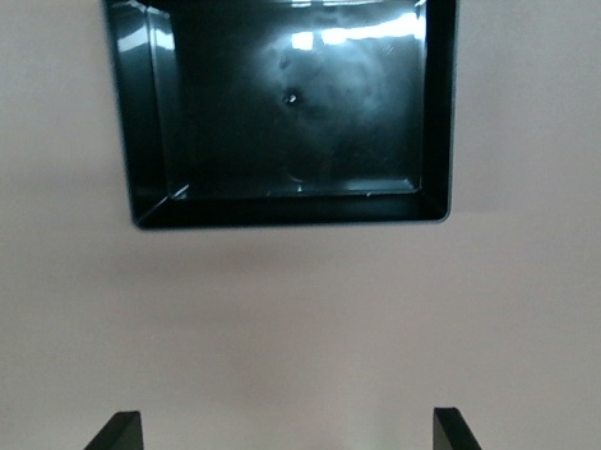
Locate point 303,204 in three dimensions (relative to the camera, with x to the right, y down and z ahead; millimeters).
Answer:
(4, -24, 583)

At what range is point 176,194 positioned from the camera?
0.606 metres

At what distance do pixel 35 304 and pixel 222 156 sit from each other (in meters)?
0.319

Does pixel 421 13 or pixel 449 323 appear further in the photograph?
pixel 449 323

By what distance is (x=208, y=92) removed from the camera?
0.571 meters

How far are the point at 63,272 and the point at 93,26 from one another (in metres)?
0.300

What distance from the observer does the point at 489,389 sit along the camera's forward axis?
2.143 ft

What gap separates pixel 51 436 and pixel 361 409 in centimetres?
44.5

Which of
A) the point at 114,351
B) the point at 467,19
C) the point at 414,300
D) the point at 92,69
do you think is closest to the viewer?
the point at 467,19

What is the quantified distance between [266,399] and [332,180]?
317 mm

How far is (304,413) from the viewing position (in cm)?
67.8

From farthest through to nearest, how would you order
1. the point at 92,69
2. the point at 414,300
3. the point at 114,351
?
1. the point at 114,351
2. the point at 414,300
3. the point at 92,69

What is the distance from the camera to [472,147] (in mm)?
570

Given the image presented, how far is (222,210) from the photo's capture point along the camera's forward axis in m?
0.575

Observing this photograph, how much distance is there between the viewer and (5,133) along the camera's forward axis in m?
0.591

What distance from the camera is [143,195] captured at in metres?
0.547

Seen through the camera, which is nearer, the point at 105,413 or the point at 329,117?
the point at 329,117

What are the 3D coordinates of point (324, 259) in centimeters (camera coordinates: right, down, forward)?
(3.1, 4.3, 61.7)

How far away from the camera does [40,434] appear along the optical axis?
0.708m

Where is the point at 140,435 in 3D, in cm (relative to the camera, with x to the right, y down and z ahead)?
(-5.0, 6.6, 15.5)

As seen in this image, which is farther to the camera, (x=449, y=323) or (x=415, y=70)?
(x=449, y=323)

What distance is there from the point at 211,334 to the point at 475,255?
0.354m

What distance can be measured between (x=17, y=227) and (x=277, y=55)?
1.260 ft
